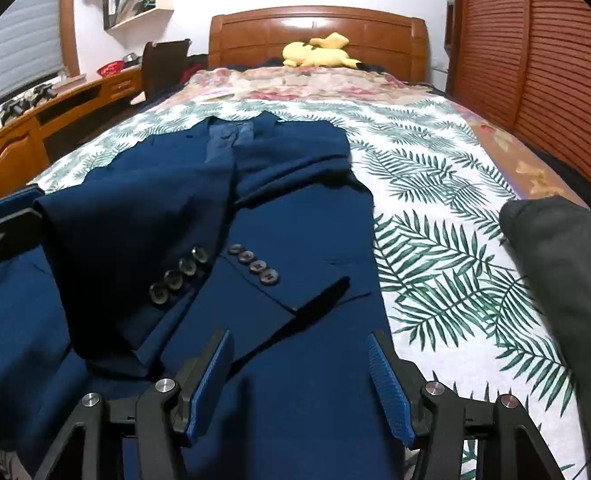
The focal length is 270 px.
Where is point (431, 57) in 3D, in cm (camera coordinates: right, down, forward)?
(92.5, -130.0, 139.0)

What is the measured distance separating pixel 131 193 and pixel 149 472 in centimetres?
15.9

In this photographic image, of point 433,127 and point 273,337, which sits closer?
point 273,337

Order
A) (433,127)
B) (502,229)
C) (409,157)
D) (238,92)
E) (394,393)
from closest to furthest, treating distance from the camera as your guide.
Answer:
1. (394,393)
2. (502,229)
3. (409,157)
4. (433,127)
5. (238,92)

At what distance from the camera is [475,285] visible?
0.650ft

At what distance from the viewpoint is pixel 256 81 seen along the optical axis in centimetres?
125.0

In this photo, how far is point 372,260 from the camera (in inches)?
8.60

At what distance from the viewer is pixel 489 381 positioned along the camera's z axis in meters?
0.124

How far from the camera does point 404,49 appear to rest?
1333 millimetres

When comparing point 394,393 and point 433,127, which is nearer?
point 394,393

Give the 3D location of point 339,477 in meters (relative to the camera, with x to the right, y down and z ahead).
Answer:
(0.020, 0.108, 0.087)

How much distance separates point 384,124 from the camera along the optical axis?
1.854 feet

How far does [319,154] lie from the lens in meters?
0.342

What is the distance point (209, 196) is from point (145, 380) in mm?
153

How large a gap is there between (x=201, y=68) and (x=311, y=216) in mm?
1806

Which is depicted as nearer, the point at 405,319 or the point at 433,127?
the point at 405,319

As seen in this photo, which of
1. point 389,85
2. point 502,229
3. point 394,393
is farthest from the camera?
point 389,85

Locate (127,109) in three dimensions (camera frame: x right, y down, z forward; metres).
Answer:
(-1.095, -0.883, 1.375)

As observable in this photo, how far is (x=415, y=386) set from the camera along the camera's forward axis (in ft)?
0.238

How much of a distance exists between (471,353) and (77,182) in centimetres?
66.2

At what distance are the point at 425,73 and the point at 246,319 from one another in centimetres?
192.9

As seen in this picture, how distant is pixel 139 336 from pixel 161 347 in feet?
0.052

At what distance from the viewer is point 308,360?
14.1cm
